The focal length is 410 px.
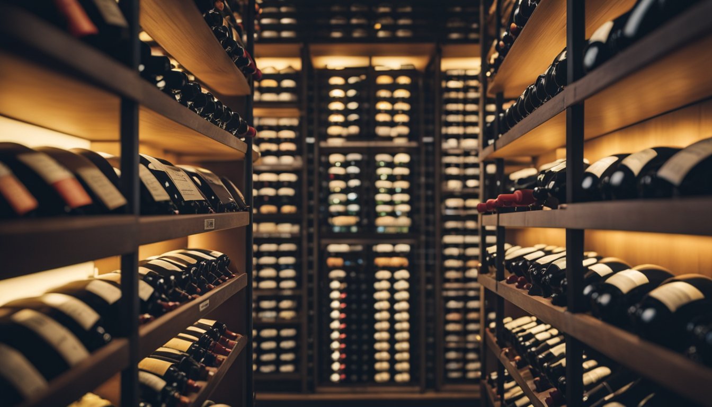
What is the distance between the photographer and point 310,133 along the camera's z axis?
3.38 meters

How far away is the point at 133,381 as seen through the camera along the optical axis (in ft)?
3.13

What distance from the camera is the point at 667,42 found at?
2.41 feet

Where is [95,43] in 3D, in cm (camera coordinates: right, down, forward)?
(-59, -36, 92)

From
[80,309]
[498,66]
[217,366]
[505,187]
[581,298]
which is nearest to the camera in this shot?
[80,309]

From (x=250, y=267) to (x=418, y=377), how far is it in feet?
6.44

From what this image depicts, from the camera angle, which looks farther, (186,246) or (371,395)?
(371,395)

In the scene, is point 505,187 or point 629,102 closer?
point 629,102

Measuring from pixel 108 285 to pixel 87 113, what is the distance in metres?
0.46

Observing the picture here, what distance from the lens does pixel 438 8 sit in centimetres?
332

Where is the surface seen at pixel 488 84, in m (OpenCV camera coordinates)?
(0.74, -0.66, 2.29)

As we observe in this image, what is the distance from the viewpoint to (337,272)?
335 centimetres

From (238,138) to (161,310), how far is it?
1011 mm

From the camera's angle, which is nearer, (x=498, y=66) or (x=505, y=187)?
(x=498, y=66)

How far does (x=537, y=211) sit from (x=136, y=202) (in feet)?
3.89

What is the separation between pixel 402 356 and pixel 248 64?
8.27 ft

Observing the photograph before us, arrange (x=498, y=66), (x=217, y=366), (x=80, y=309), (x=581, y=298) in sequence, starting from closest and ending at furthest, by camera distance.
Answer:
(x=80, y=309) → (x=581, y=298) → (x=217, y=366) → (x=498, y=66)

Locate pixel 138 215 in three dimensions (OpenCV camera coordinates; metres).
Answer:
(-0.51, 0.03, 0.95)

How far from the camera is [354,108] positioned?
133 inches

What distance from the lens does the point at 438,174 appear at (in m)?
3.30

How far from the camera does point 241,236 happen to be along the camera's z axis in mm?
2076

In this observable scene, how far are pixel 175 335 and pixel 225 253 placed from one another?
98cm

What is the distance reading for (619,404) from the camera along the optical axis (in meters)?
1.04
